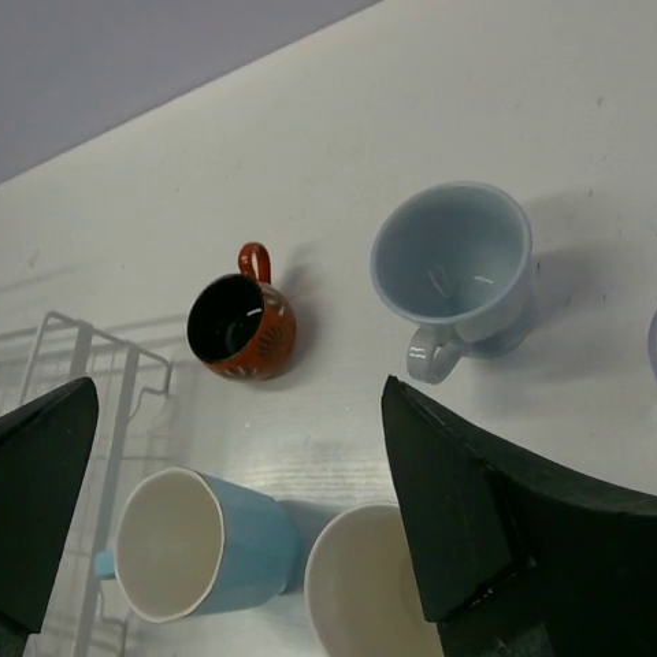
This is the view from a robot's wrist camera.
1. Work out how far left or right the handle at pixel [252, 252] is from the claw.
Right: 0.1 cm.
2. Along the approach vector, what's the offset from the TCP to the handle at pixel [252, 252]?
23.7 cm.
3. Along the approach vector, what's the offset from the TCP to the red-orange mug at pixel [240, 320]?
21.3 cm.
